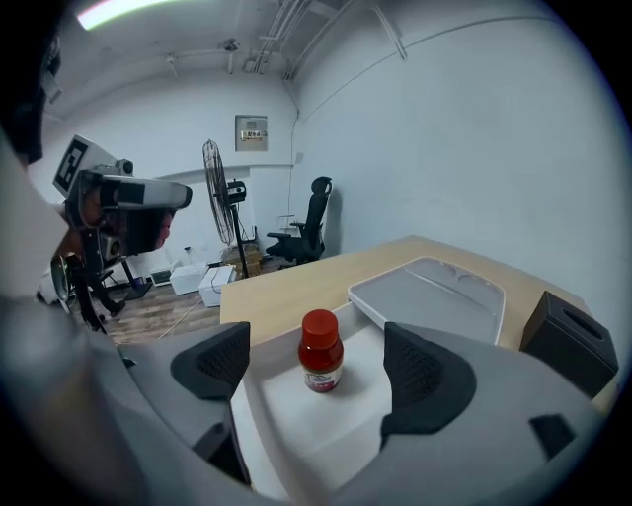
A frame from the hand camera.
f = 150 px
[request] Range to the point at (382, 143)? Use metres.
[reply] 0.93
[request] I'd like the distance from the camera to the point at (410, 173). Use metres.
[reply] 0.82
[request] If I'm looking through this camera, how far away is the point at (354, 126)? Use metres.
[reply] 1.10
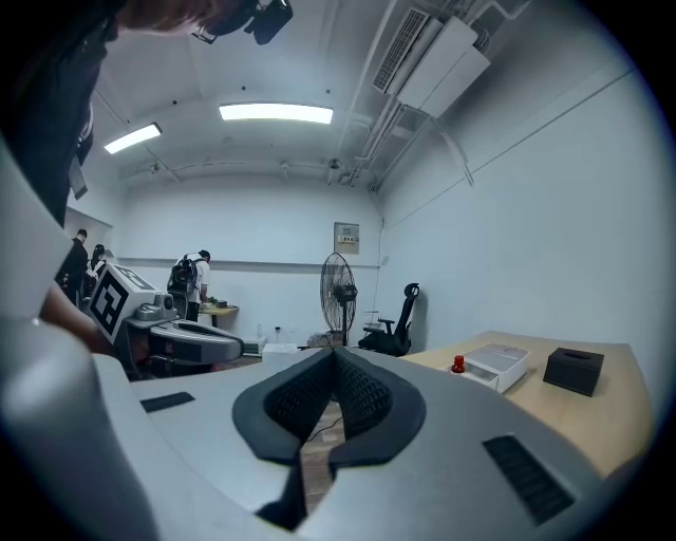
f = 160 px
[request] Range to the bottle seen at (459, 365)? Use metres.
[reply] 0.39
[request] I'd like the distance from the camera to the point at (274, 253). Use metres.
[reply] 2.46
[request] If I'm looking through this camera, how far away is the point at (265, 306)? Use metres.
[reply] 2.40
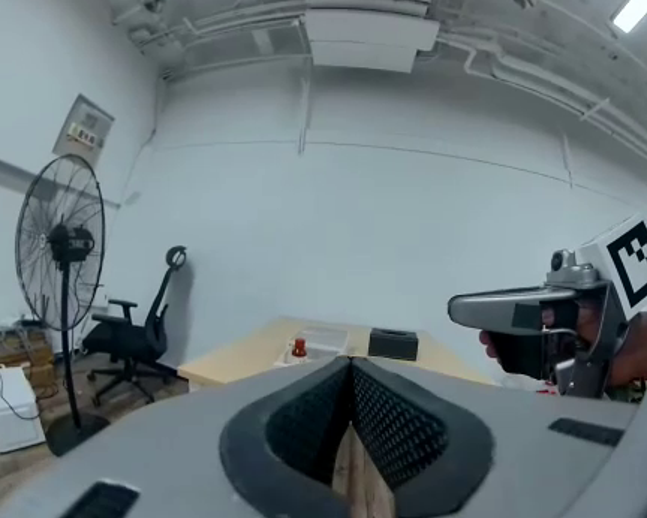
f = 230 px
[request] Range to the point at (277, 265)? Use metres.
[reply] 1.70
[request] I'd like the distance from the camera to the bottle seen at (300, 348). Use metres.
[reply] 0.66
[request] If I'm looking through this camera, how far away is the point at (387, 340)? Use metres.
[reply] 0.88
